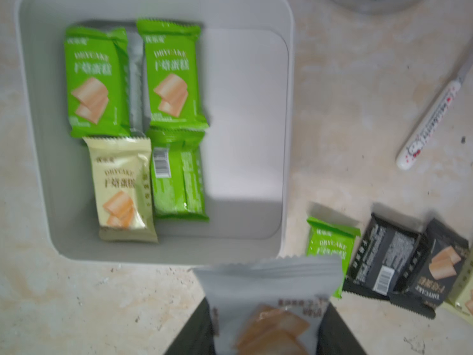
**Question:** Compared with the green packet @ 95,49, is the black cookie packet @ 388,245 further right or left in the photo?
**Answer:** right

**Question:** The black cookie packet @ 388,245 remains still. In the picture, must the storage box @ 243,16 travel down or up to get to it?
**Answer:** down

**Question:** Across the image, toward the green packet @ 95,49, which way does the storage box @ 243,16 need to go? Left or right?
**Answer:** left

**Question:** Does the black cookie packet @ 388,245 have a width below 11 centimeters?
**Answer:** yes

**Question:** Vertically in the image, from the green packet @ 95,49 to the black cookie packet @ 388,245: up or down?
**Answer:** down

